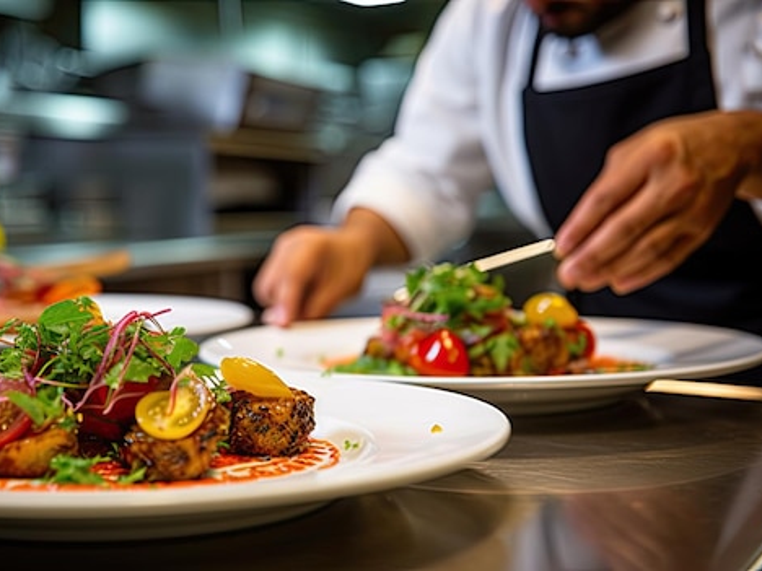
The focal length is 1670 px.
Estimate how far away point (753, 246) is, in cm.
112.4
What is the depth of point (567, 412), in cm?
74.3
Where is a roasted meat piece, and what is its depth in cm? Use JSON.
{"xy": [25, 454], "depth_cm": 57.3}
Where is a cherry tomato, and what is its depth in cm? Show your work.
Pixel: (175, 410)
Endpoints: (137, 423), (212, 396)
Size in pixels = √((212 − 137)² + (423 − 396)²) = 80 px
Real size ≈ 2.8 cm
Depth = focal length × real size / size in pixels = 1670 × 2.8 / 80 = 58.5 cm
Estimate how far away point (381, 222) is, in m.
1.30
